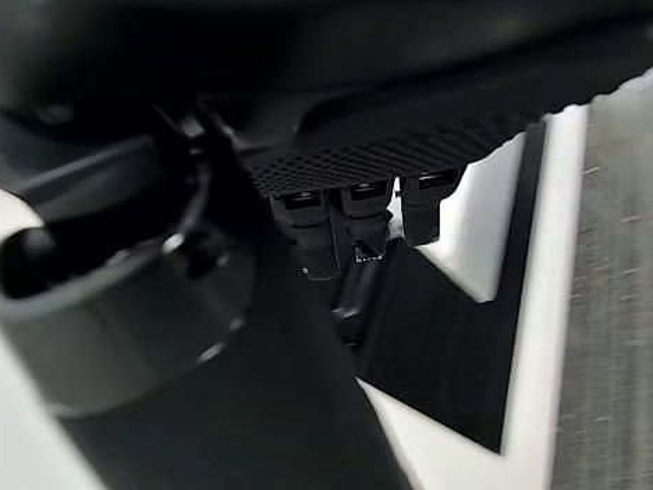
| more distant of the spot at <71, 436> / the spot at <564, 376> | The spot at <564, 376>. |
| distance the spot at <650, 220> to the spot at <350, 421> | 69.1 cm. |
| distant one of the spot at <350, 421>, the spot at <610, 146> | The spot at <610, 146>. |
| depth at the spot at <362, 344> | 36.6 cm. |
| range to the spot at <311, 77> | 6.1 cm. |
